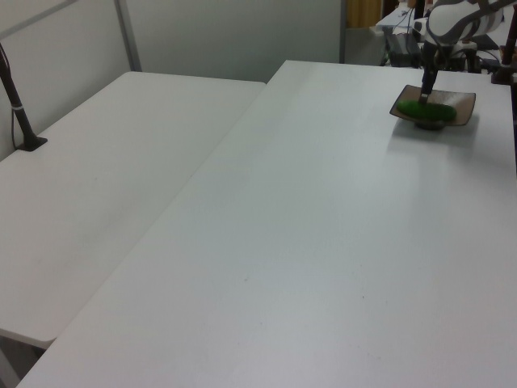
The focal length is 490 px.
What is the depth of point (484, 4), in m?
1.033
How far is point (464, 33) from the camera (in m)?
1.125
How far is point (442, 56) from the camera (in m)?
1.292
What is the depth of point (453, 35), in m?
1.117
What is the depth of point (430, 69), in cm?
131.9
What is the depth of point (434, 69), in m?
1.315
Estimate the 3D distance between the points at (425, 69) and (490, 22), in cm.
22.7
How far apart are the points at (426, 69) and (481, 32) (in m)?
0.200
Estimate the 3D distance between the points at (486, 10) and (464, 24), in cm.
5.8
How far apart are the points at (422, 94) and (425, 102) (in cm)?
2.3
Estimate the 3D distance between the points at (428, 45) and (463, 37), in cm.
15.8
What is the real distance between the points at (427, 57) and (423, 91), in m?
0.088
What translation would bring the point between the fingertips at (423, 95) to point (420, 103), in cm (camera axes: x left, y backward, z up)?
2.3, 4.1, -2.8
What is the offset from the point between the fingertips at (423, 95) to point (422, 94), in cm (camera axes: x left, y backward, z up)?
2.2, 5.2, -0.8
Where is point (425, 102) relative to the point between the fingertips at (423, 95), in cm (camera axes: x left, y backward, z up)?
1.2, 4.9, -2.8
